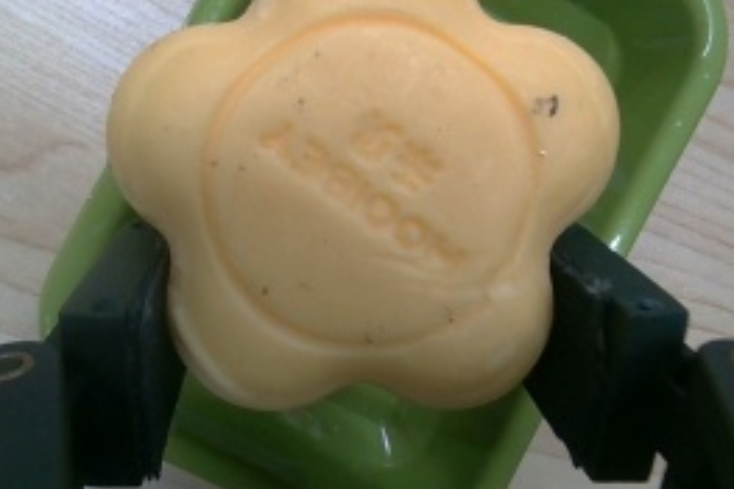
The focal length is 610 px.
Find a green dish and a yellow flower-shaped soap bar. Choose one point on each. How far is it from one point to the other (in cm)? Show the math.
Green dish: pixel (383, 470), depth ≈ 13.4 cm
Yellow flower-shaped soap bar: pixel (364, 135), depth ≈ 7.0 cm
Gap across the image ≈ 6.5 cm
Depth gap = 13.4 - 7.0 = 6.4 cm
Distance = √(gap across the image² + depth gap²) = √(6.5² + 6.4²) = 9.1 cm
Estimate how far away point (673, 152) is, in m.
0.119
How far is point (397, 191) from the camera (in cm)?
7.1
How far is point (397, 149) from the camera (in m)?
0.070
